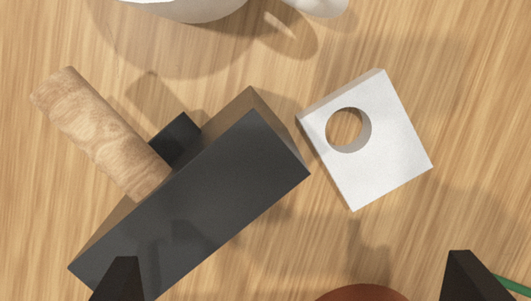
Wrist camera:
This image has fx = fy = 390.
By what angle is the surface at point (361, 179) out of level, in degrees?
0
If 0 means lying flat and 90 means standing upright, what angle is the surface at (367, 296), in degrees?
90
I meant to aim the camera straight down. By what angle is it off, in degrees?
15
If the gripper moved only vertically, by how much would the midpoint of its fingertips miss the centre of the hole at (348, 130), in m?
0.049
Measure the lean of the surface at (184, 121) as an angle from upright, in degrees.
19
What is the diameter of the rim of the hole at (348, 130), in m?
0.027
